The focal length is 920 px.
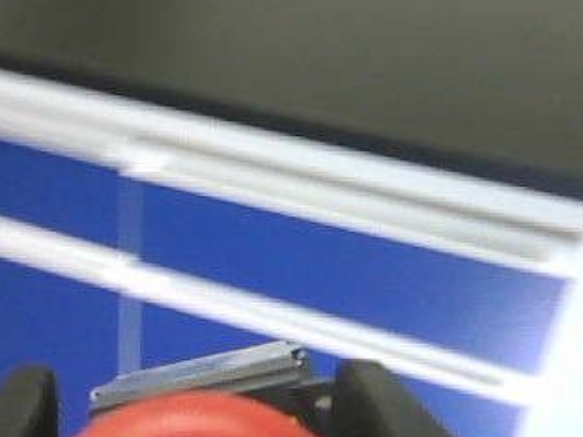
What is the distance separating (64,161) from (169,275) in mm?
154

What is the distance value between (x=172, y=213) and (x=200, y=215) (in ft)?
0.096

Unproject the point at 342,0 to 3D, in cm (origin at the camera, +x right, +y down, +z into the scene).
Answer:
(5.2, -22.1, 94.2)

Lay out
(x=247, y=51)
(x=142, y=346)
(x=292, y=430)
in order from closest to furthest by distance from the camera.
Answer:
(x=292, y=430), (x=247, y=51), (x=142, y=346)

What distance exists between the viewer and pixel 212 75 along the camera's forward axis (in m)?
0.784

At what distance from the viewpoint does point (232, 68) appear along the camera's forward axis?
79.7 centimetres

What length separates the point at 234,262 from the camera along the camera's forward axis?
2.894ft

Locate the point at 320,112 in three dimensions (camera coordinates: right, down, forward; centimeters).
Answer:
(2.3, -8.5, 74.4)

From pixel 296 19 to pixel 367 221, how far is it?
0.223 metres

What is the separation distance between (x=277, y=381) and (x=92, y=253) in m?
0.798

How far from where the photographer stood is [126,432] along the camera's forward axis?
95mm

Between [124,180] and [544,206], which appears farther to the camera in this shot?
[124,180]

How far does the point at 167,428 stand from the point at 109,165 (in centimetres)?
78.5

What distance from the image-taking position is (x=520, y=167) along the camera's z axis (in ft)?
2.301

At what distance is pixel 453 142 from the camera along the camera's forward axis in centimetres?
71.8

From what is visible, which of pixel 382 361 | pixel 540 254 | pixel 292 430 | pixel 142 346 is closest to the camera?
pixel 292 430

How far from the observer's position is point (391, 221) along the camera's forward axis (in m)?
0.795

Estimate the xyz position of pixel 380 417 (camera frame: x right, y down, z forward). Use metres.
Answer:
(0.009, 0.021, 0.102)

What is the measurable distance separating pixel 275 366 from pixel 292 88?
61.5cm

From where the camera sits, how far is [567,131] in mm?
747

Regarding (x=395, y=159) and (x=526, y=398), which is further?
(x=526, y=398)

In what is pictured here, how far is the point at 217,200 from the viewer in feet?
2.778

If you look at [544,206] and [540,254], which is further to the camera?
[540,254]
